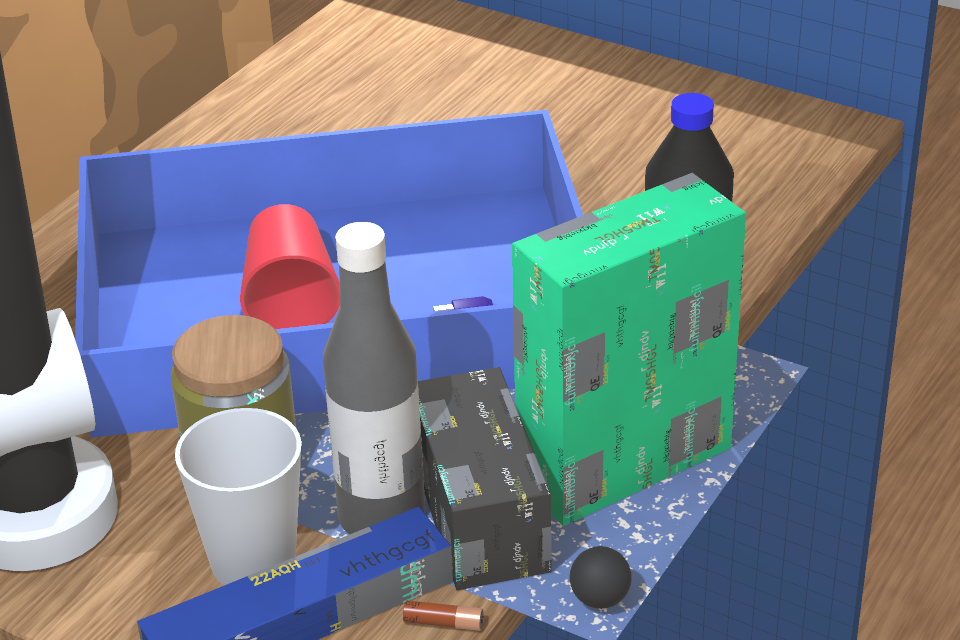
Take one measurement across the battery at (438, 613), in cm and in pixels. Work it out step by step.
Actual span ~ 5.2 cm
Opposite edges: (403, 610), (483, 619)
Apparent span = sqrt((483 - 403)**2 + (619 - 610)**2) = 81 px
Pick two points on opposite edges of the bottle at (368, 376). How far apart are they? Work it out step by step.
Actual span ~ 5.8 cm
Opposite edges: (325, 380), (416, 372)
Apparent span = sqrt((416 - 325)**2 + (380 - 372)**2) = 91 px
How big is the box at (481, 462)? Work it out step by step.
Actual span ~ 14.9 cm
Opposite edges: (464, 373), (504, 580)
Apparent span = sqrt((504 - 464)**2 + (580 - 373)**2) = 211 px
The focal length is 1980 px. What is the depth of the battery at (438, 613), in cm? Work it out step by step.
Depth = focal length * actual span / apparent span = 1980 * 5.2 / 81 = 127.1 cm
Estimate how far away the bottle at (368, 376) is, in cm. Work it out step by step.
Depth = focal length * actual span / apparent span = 1980 * 5.8 / 91 = 126.2 cm
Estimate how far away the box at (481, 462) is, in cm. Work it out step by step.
Depth = focal length * actual span / apparent span = 1980 * 14.9 / 211 = 139.8 cm
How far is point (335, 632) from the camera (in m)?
1.266
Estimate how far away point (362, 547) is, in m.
1.278
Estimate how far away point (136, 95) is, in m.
1.949
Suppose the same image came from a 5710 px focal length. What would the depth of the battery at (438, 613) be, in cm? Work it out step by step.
Depth = focal length * actual span / apparent span = 5710 * 5.2 / 81 = 366.6 cm
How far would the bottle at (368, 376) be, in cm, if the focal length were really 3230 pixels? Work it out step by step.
Depth = focal length * actual span / apparent span = 3230 * 5.8 / 91 = 205.9 cm
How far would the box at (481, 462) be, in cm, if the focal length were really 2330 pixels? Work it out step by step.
Depth = focal length * actual span / apparent span = 2330 * 14.9 / 211 = 164.5 cm
